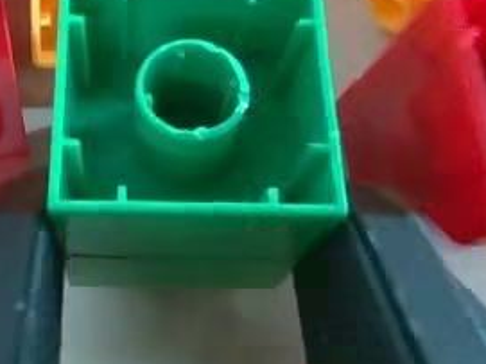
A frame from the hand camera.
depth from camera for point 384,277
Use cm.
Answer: about 7 cm
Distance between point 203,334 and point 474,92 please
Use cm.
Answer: about 5 cm
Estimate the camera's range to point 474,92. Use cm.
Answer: about 9 cm
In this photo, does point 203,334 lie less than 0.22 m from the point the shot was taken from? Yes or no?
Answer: yes
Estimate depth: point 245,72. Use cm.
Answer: about 9 cm
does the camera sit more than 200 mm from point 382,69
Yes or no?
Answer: no
